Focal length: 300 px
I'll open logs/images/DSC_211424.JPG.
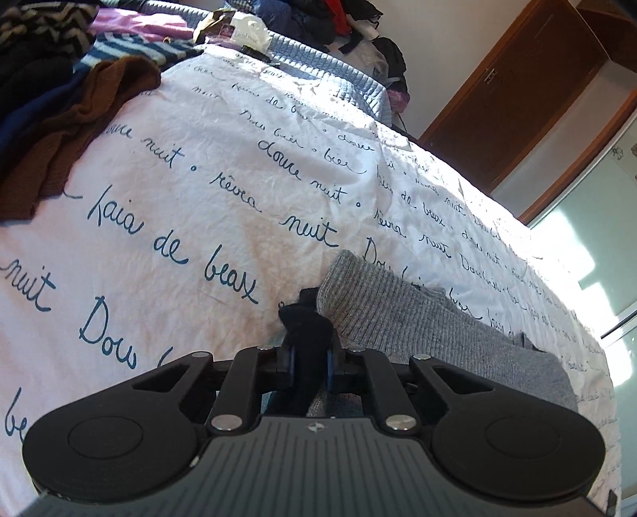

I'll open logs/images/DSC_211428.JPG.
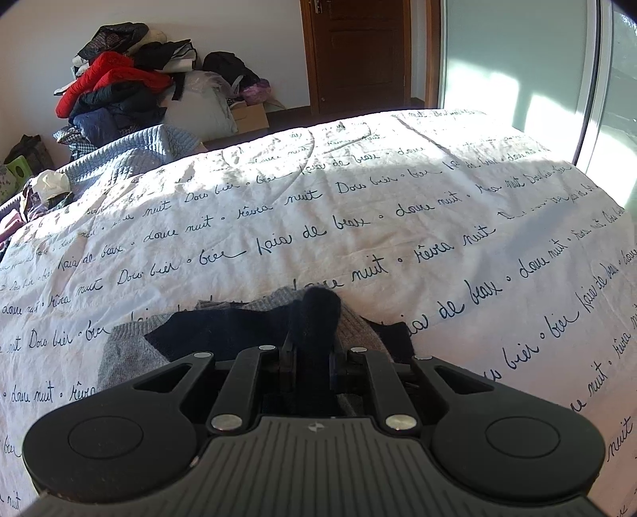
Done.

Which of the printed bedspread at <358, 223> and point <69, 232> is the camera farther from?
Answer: Between point <69, 232> and the printed bedspread at <358, 223>, the one that lies farther from the camera is point <69, 232>.
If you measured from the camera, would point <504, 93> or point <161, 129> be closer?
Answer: Of point <504, 93> and point <161, 129>, the camera is closer to point <161, 129>.
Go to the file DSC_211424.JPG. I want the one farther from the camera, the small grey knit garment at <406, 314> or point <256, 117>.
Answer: Out of the small grey knit garment at <406, 314> and point <256, 117>, the one further from the camera is point <256, 117>.
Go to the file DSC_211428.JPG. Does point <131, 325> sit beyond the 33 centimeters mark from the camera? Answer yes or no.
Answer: No.
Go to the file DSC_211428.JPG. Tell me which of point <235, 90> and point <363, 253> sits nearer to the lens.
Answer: Looking at point <235, 90> and point <363, 253>, the camera sits closer to point <363, 253>.
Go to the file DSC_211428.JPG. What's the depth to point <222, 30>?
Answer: The range from the camera to point <222, 30> is 151.3 centimeters.
